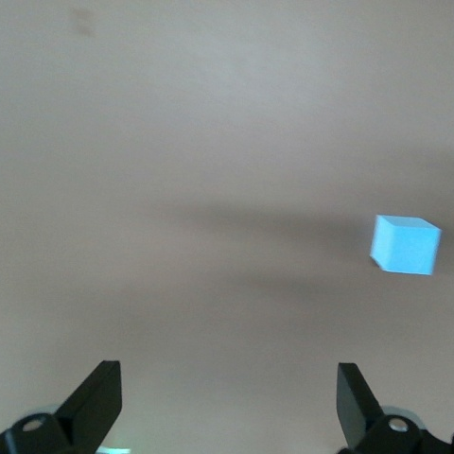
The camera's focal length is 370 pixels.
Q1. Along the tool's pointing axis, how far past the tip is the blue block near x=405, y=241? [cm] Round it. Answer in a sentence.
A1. The forward distance from the fingertips along the tool axis to the blue block near x=405, y=241 is 27 cm.

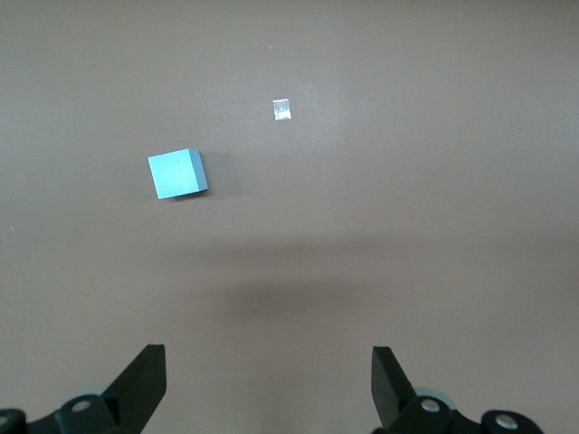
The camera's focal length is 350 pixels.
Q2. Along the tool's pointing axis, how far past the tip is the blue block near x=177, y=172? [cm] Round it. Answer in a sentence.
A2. The forward distance from the fingertips along the tool axis to the blue block near x=177, y=172 is 33 cm.

